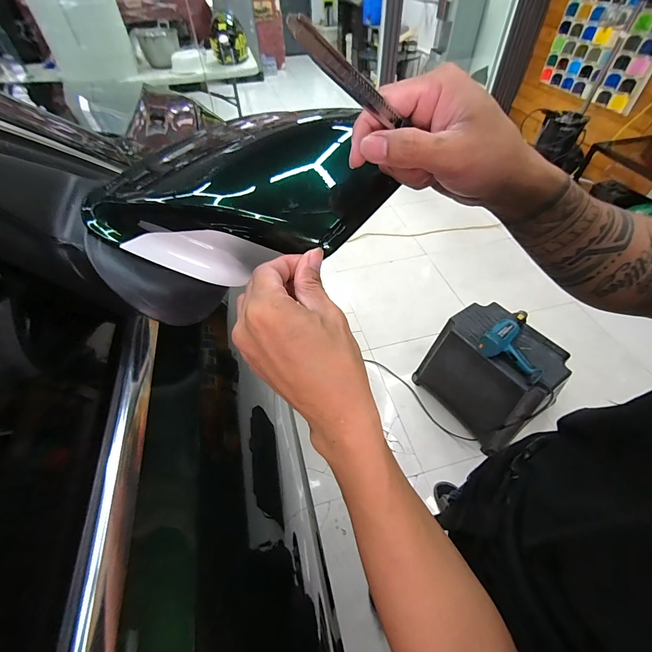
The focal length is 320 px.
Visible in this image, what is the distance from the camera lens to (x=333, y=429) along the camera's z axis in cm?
18.8

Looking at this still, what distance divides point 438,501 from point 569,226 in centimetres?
115.2

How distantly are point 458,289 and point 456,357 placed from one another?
2.439 feet

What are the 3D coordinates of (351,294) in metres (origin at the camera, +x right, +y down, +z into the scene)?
(0.139, -0.171, 1.763)

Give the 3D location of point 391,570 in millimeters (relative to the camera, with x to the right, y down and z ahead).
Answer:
(38, 144, 190)

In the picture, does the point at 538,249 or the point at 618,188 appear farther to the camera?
the point at 618,188

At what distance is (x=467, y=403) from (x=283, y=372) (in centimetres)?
124.0

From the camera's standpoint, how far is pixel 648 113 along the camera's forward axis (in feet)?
6.14

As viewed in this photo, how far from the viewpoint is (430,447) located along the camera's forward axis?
126.8cm

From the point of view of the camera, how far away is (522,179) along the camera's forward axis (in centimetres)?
21.1

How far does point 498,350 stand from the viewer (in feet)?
3.44

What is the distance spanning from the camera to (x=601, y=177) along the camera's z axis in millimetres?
2134

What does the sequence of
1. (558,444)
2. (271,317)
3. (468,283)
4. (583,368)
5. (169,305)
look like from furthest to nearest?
(468,283), (583,368), (558,444), (169,305), (271,317)

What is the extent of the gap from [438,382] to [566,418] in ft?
3.33

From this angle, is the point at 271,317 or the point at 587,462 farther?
the point at 587,462

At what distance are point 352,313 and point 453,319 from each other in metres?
0.63

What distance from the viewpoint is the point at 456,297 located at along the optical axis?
1795mm

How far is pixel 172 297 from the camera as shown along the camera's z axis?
27.1cm

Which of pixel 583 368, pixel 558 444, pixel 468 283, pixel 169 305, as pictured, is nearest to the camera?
pixel 169 305

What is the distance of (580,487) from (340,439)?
8.46 inches

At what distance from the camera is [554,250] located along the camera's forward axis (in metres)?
0.27

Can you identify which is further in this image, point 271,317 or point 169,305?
point 169,305

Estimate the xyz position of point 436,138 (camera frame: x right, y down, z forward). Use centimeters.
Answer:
(6.4, -11.0, 18.8)
